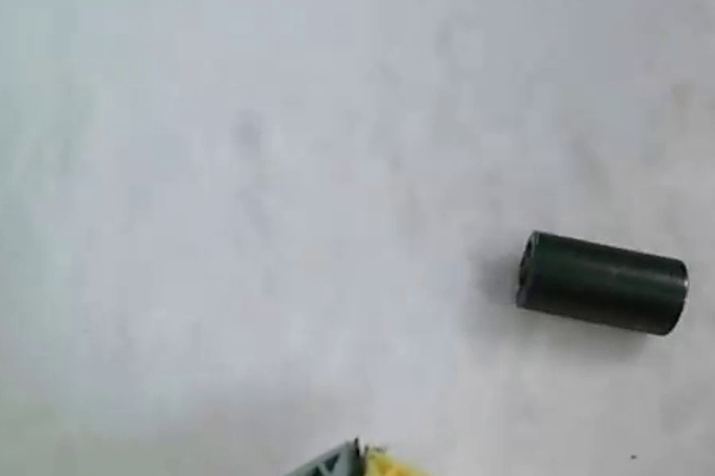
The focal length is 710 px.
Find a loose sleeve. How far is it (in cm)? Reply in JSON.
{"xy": [600, 282], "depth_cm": 15.1}
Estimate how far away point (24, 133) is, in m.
0.169
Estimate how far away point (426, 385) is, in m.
0.156
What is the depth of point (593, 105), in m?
0.181
